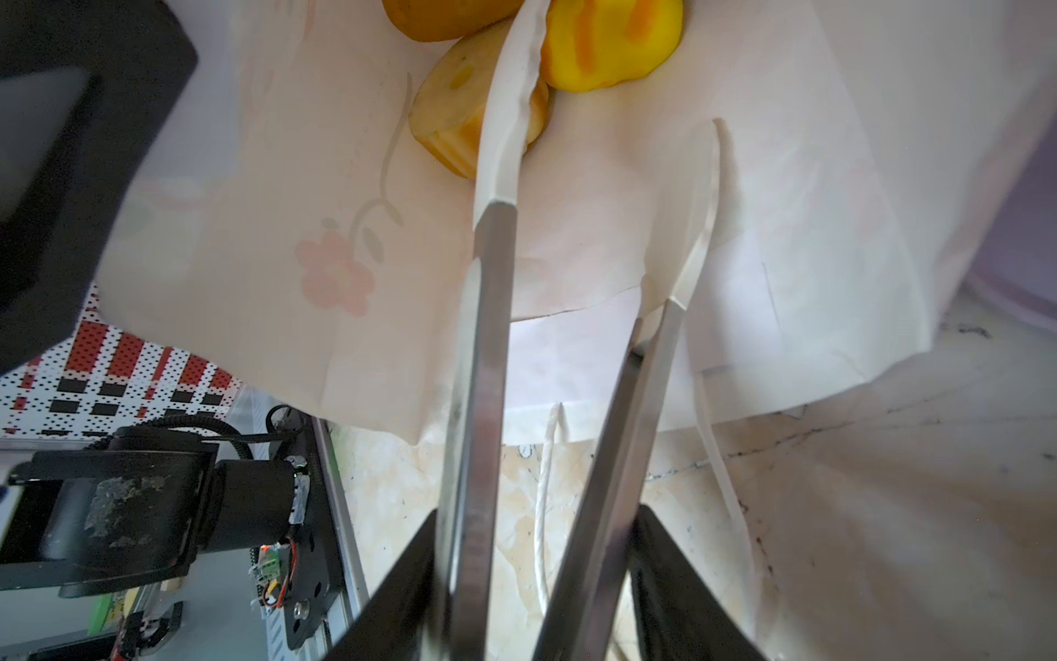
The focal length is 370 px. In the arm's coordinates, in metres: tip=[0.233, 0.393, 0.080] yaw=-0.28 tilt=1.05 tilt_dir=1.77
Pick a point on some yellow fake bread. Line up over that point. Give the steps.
Yellow fake bread: pixel (446, 115)
Where the gripper would land: (531, 535)
Error right in the picture ≈ -0.052 m
Error up in the picture ≈ 0.178 m
Picture right, in the arm's axes = (cos(yaw), sin(yaw)) = (cos(-0.28), sin(-0.28)) = (0.961, -0.276)
Picture up, in the arm's axes = (-sin(yaw), cos(yaw)) = (0.276, 0.961)
Move = error right × picture right + error up × picture up = -0.052 × (0.961, -0.276) + 0.178 × (0.276, 0.961) = (-0.001, 0.185) m
New position = tip + move = (0.233, 0.393) + (-0.001, 0.185) = (0.232, 0.578) m
Distance to move = √((-0.001)² + 0.185²) = 0.185 m
Already lined up (within 0.02 m)? 0.185 ≥ 0.02, so no
